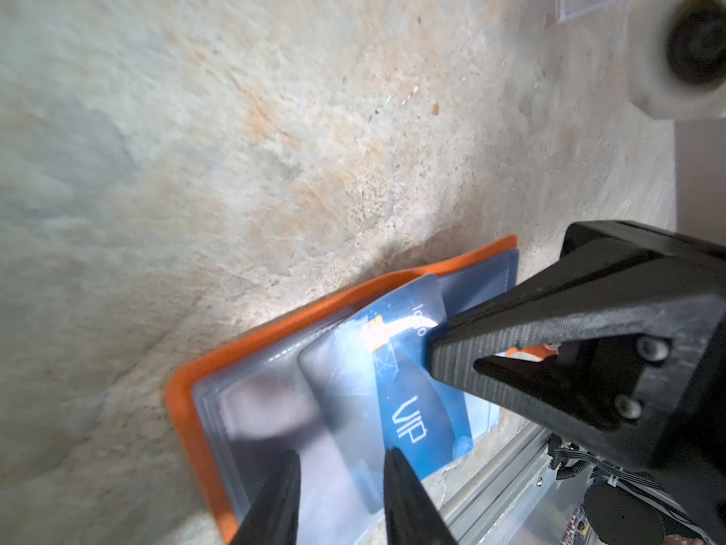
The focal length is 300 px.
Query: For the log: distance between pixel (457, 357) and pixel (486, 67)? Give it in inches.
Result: 4.3
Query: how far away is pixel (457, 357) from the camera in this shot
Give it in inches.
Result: 4.4
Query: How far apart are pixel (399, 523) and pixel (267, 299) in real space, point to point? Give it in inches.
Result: 2.4
